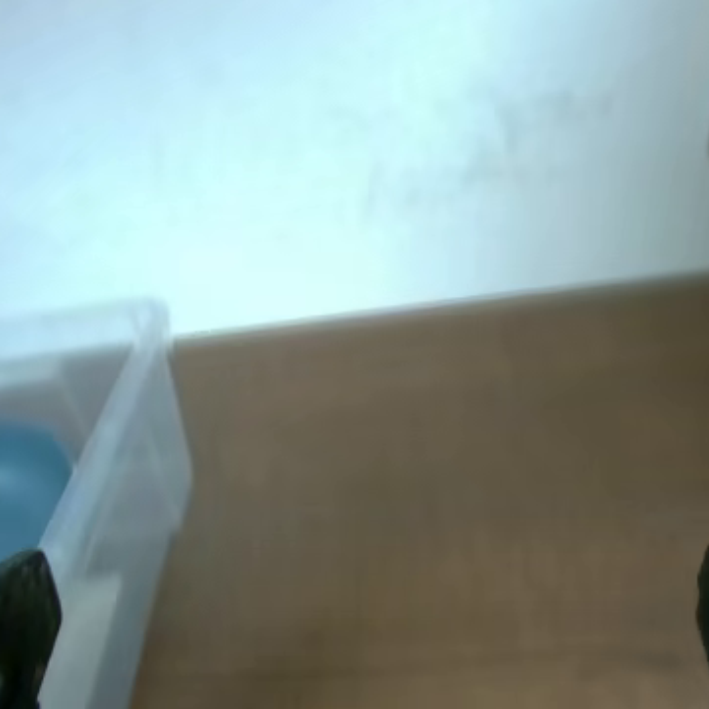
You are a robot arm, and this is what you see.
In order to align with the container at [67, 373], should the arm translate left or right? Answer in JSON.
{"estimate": "left"}
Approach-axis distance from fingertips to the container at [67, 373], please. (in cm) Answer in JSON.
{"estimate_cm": 33.8}
